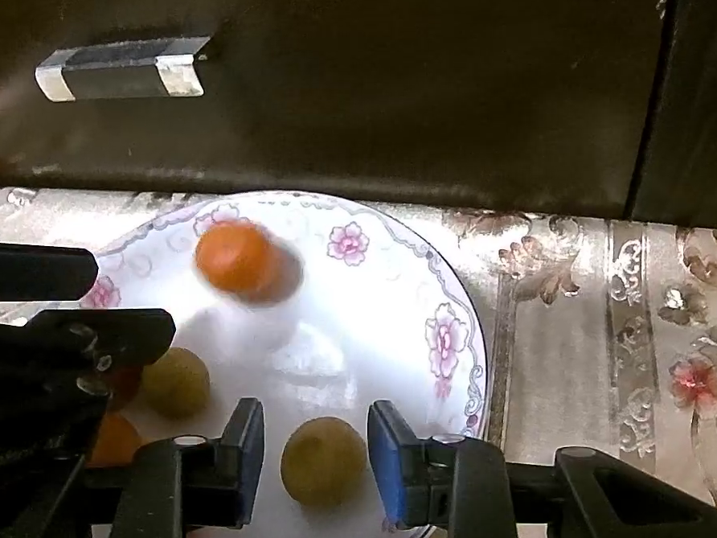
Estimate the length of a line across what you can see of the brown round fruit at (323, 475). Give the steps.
Real size ≈ 3.0 cm
Edges: (323, 416), (323, 511)
Size in pixels = 511 − 416 = 95 px
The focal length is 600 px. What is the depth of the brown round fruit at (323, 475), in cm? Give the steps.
Depth = focal length × real size / size in pixels = 600 × 3.0 / 95 = 18.9 cm
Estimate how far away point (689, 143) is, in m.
0.203
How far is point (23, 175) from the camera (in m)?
0.338
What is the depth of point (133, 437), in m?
0.196
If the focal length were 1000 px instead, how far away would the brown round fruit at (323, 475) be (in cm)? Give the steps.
Depth = focal length × real size / size in pixels = 1000 × 3.0 / 95 = 31.6 cm
